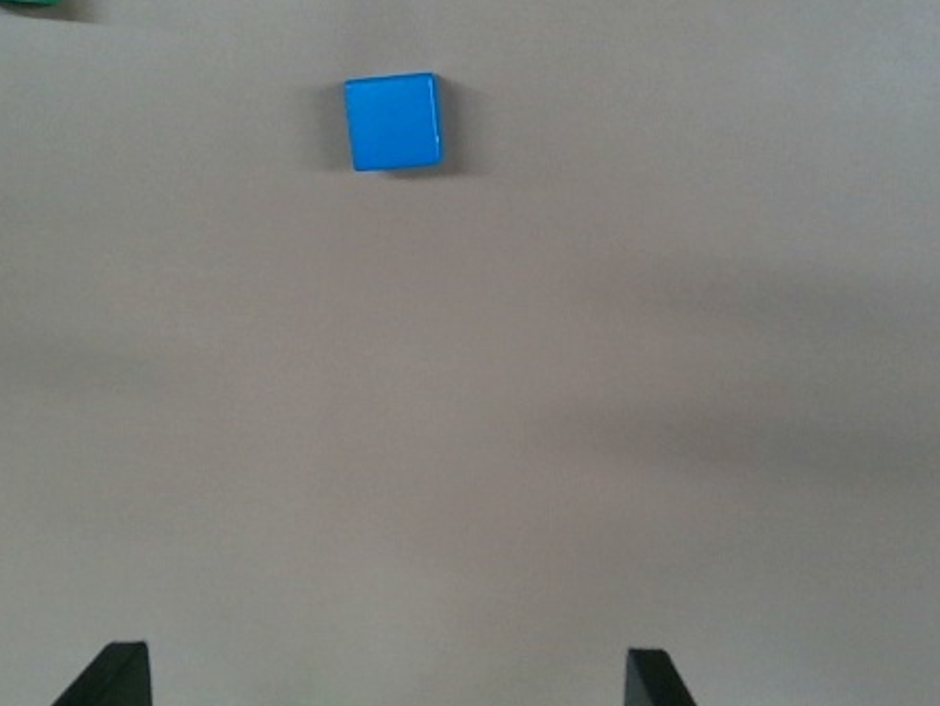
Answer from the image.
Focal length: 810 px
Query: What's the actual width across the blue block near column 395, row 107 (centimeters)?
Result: 5.0
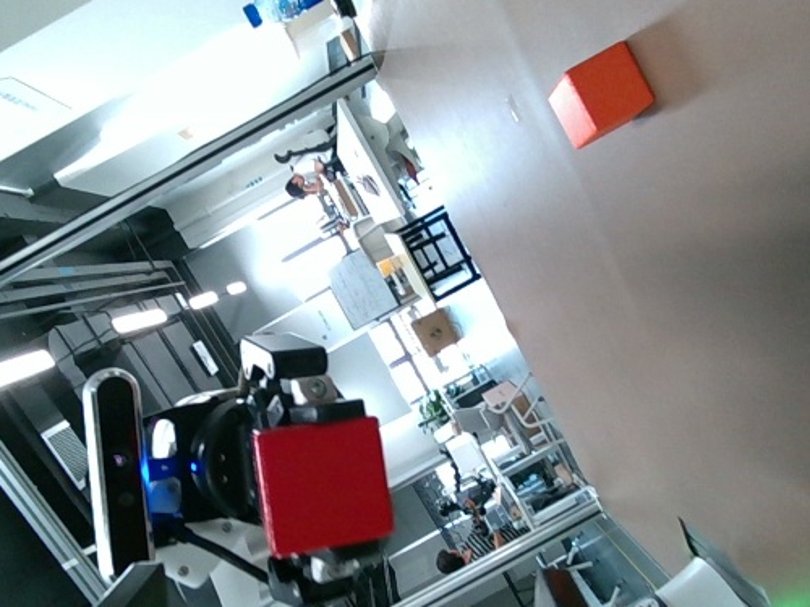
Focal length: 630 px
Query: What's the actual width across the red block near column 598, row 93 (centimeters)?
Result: 6.7
